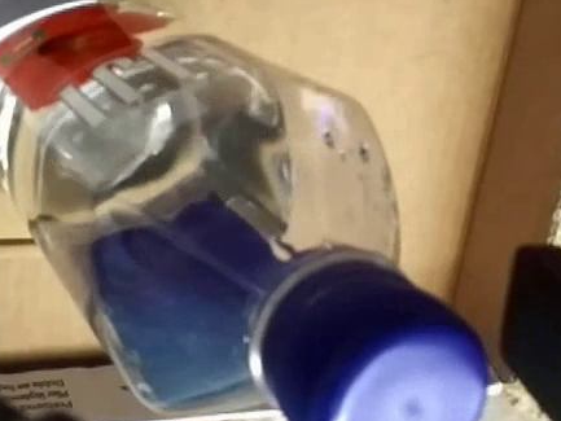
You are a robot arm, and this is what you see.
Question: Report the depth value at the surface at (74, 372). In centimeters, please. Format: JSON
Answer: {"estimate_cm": 35.2}

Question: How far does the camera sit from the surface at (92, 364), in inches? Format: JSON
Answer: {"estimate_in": 14.3}

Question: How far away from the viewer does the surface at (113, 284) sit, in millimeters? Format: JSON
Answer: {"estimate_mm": 184}

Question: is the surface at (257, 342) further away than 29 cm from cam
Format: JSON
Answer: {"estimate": false}

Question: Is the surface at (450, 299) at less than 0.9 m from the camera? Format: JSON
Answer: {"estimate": true}

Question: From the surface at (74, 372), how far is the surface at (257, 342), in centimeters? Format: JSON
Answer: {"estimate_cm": 21.1}

